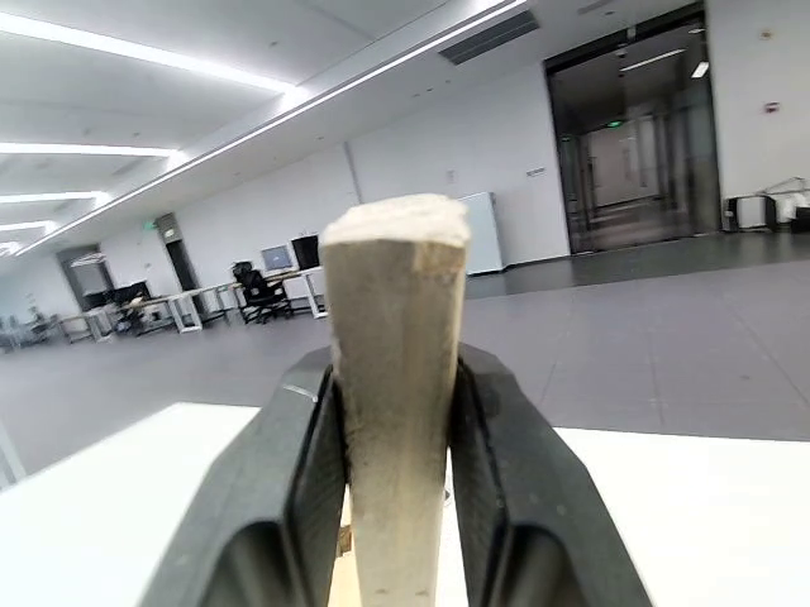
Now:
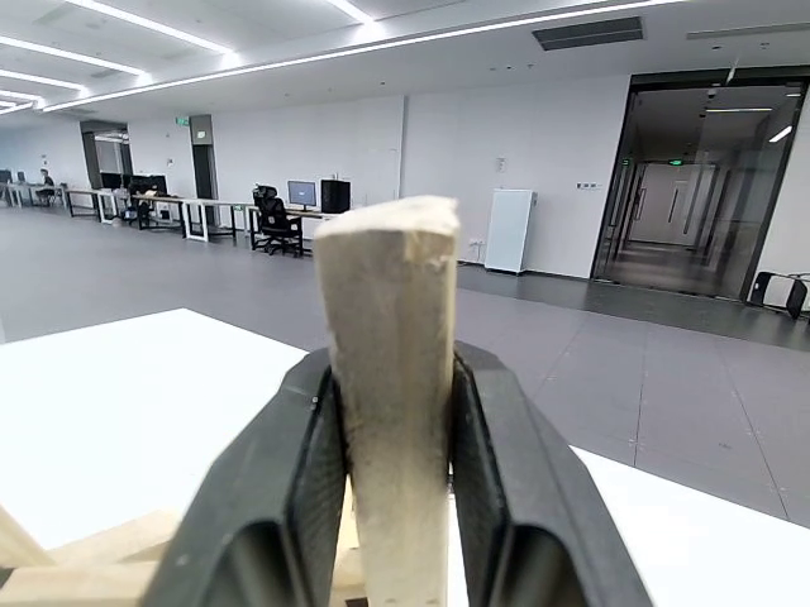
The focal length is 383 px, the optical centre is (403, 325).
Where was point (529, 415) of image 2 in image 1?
on the gripper
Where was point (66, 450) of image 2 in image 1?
[82, 566]
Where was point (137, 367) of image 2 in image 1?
[137, 471]
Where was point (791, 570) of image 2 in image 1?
[758, 485]
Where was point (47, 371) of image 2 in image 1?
[57, 499]
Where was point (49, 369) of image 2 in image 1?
[59, 497]
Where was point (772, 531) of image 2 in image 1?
[737, 452]
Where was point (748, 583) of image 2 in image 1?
[714, 508]
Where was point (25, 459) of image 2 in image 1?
[48, 583]
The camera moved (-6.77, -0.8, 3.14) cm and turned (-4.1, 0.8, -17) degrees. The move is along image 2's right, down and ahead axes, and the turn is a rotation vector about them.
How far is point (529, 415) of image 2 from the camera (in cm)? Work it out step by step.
Same point in image 1: it moves with the camera, so can't triangulate
Depth ≈ 6.5 cm
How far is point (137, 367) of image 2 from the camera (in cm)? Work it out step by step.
Same point in image 1: (137, 471)
Lens distortion: small
With the camera's turn undone = (137, 471) rotated by (4.1, -0.8, 17) degrees = (107, 359)
Shift in x = 107 - 137 = -30 px
Pixels from centre = 107 - 403 = -296 px
Depth = (focal length * move right - pixels from centre * move ahead) / shift = (383 * (-6.77) - (-296) * 3.14) / (-30) = (-2592.91 - (-929.44)) / (-30) = -1663.47 / (-30) = 55.4 cm
